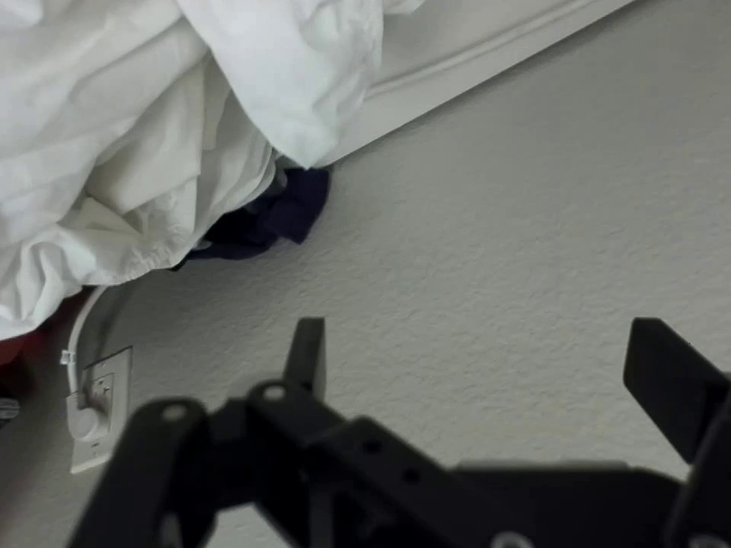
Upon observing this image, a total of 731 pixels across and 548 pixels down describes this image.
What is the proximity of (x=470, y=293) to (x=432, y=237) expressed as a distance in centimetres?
6.9

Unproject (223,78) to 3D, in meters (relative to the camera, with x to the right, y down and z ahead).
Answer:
(-0.091, -0.126, 0.360)

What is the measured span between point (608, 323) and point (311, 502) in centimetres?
33.5

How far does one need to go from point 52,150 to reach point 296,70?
0.438ft

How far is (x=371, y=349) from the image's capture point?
1.520 feet

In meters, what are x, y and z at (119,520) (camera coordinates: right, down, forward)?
(-0.036, 0.036, 0.081)

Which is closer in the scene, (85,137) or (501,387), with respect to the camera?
(85,137)

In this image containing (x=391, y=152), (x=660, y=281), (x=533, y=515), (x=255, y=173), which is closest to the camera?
(x=533, y=515)

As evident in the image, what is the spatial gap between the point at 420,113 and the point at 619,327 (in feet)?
0.919

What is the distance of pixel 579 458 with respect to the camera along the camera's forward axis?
0.352 meters

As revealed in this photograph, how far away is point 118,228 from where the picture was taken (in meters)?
0.393

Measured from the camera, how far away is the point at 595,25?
20.07 inches

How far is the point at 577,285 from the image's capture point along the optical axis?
40.5 centimetres

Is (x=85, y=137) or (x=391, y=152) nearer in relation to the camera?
(x=85, y=137)

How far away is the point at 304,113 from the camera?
30.8cm

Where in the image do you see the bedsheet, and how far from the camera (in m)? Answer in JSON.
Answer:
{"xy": [54, 137], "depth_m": 0.289}

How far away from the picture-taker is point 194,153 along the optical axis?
354 mm

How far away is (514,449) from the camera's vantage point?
373 mm
